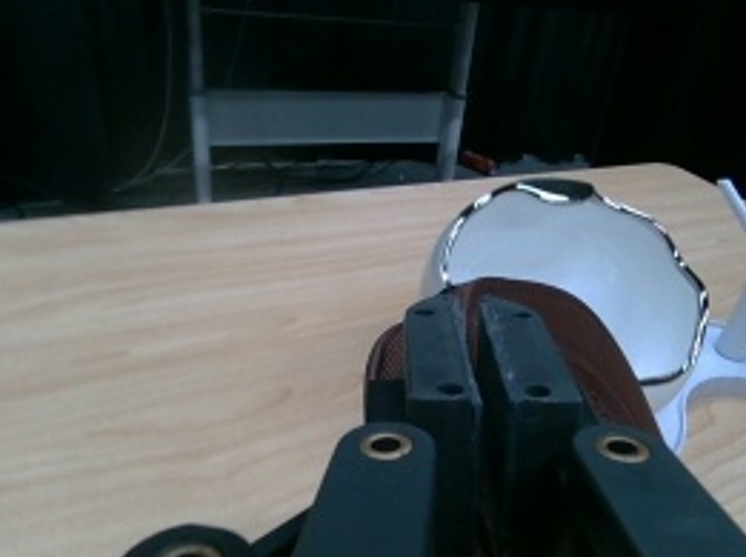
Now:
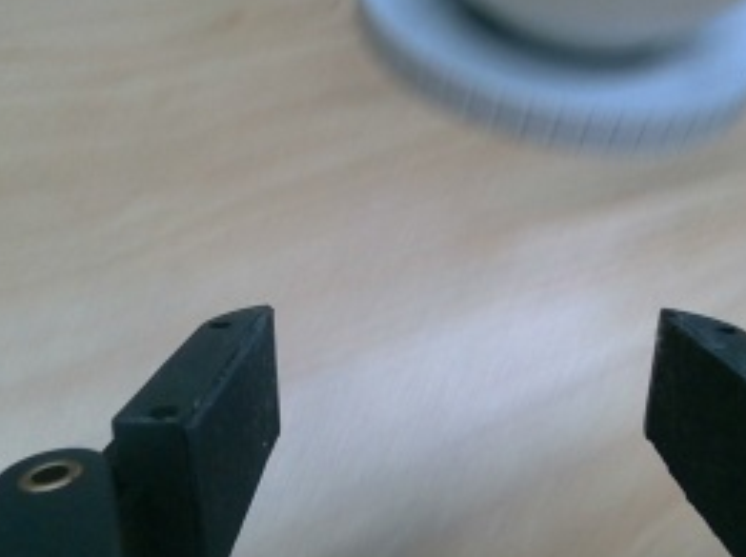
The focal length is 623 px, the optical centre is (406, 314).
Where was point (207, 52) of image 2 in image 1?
[266, 426]
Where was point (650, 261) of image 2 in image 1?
out of view
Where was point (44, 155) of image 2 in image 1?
[147, 525]
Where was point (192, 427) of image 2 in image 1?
on the gripper
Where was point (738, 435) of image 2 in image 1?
on the gripper
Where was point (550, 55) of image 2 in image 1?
hidden
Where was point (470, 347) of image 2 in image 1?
out of view
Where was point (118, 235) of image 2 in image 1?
out of view
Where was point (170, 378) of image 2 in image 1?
on the gripper
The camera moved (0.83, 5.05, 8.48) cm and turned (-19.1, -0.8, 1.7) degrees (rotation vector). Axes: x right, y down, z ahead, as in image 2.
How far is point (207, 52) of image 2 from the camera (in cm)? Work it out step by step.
In image 1: (266, 426)
Lens distortion: small
Without the rotation = (266, 426) rotated by (19.1, 0.8, -1.7) degrees = (276, 220)
Disparity in y = 220 - 52 = 168 px
Pixels from centre = 220 - 314 = -94 px
Depth = (focal length * move down - pixels from centre * move ahead) / disparity = (623 * 5.05 - (-94) * 8.48) / 168 = (3146.15 - (-797.12)) / 168 = 3943.27 / 168 = 23.5 cm
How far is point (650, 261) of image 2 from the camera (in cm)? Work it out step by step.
In image 1: out of view, so can't triangulate
Depth by eye ~ 18.9 cm
